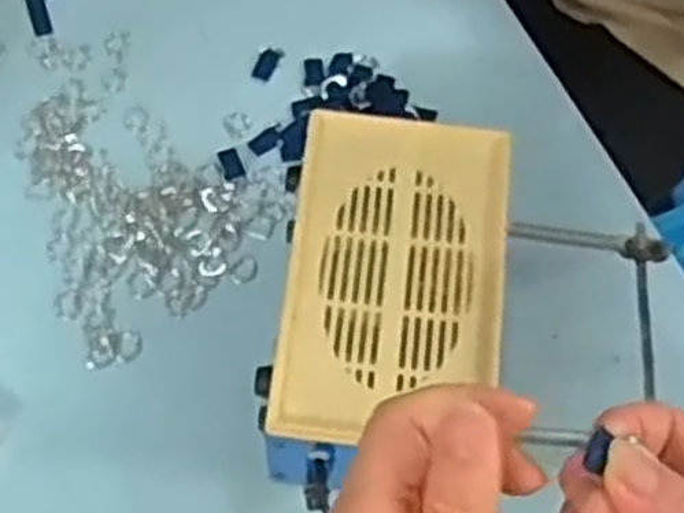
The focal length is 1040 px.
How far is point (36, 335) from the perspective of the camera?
0.629 metres

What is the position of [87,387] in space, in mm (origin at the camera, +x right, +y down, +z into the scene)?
(-151, 77, 620)

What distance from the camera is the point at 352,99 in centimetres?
69.2

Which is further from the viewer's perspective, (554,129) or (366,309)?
(554,129)

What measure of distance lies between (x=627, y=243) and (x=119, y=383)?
12.15 inches

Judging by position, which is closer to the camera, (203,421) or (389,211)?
(389,211)

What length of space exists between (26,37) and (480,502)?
53.2cm

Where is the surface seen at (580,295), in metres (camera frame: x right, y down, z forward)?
(0.150, 0.024, 0.654)

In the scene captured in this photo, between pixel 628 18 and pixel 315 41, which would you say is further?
pixel 628 18

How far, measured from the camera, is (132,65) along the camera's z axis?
2.309 ft

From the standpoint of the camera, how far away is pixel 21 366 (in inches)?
24.37

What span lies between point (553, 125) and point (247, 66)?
0.694 ft

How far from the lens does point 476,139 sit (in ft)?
1.818

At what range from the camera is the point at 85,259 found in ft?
2.132

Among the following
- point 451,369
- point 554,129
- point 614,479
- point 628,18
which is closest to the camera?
point 614,479

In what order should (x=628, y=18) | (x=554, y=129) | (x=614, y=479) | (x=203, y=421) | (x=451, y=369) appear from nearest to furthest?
(x=614, y=479), (x=451, y=369), (x=203, y=421), (x=554, y=129), (x=628, y=18)

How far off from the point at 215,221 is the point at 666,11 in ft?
1.498

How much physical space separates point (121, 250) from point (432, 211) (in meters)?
0.215

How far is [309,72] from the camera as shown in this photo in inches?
27.73

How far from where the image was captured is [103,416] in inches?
24.26

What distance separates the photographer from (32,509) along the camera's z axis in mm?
591

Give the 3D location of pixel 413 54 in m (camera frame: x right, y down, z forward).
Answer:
(0.049, -0.139, 0.712)

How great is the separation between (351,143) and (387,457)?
0.273 meters
